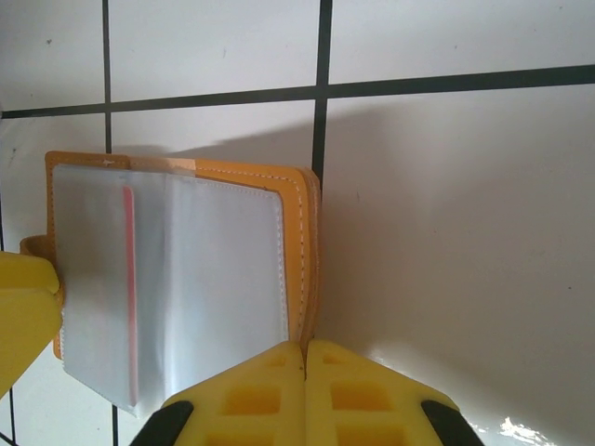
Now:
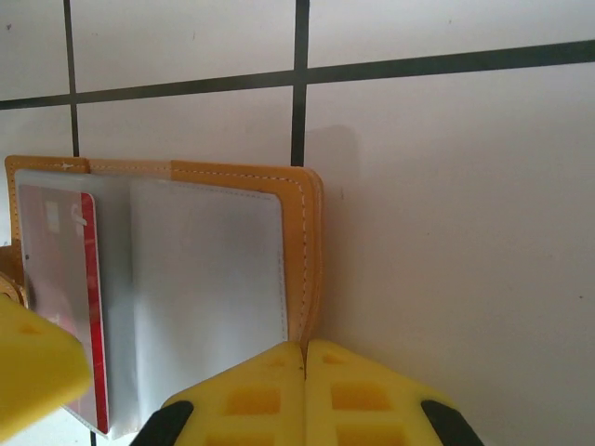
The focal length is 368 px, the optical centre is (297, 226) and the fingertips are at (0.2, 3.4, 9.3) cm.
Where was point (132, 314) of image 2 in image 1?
[160, 305]
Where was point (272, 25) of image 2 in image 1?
[297, 45]
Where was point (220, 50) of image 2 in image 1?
[248, 66]
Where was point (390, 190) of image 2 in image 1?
[401, 193]
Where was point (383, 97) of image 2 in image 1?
[397, 111]
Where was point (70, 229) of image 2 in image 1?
[108, 220]
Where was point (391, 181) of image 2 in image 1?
[403, 185]
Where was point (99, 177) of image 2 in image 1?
[137, 172]
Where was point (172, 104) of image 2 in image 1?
[201, 114]
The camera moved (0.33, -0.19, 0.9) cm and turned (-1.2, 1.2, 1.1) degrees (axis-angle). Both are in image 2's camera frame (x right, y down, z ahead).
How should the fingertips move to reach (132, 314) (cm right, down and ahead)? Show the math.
In image 1: (160, 305)
Lens distortion: small
With the camera's turn undone = (160, 305) rotated by (1.2, -1.2, -1.1) degrees = (153, 300)
Shift in x = 153 − 132 = 21 px
Pixels from centre = 153 − 297 = -144 px
Depth = (focal length × move right − pixels from centre × move ahead) / shift = (368 × 0.33 − (-144) × 0.9) / 21 = (121.44 − (-129.6)) / 21 = 251.04 / 21 = 12.0 cm
Right of the camera = (x − centre x) × depth / focal length = (132 − 297) × 12.0 / 368 = -5.4 cm
Down from the camera = (y − centre y) × depth / focal length = (314 − 226) × 12.0 / 368 = 2.9 cm
From the fingertips = (right, down, depth) − fingertips = (-5.4, 2.9, 12.0) − (0.2, 3.4, 9.3) = (-5.6, -0.5, 2.7) cm
Between the fingers? no
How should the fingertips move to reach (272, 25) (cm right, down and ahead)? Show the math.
In image 1: (297, 45)
Lens distortion: small
With the camera's turn undone = (297, 45) rotated by (1.2, -1.2, -1.1) degrees = (286, 35)
Shift in x = 286 − 272 = 14 px
Pixels from centre = 286 − 297 = -11 px
Depth = (focal length × move right − pixels from centre × move ahead) / shift = (368 × 0.33 − (-11) × 0.9) / 14 = (121.44 − (-9.9)) / 14 = 131.34 / 14 = 9.4 cm
Right of the camera = (x − centre x) × depth / focal length = (272 − 297) × 9.4 / 368 = -0.6 cm
Down from the camera = (y − centre y) × depth / focal length = (25 − 226) × 9.4 / 368 = -5.1 cm
From the fingertips = (right, down, depth) − fingertips = (-0.6, -5.1, 9.4) − (0.2, 3.4, 9.3) = (-0.8, -8.5, 0.1) cm
Between the fingers? no
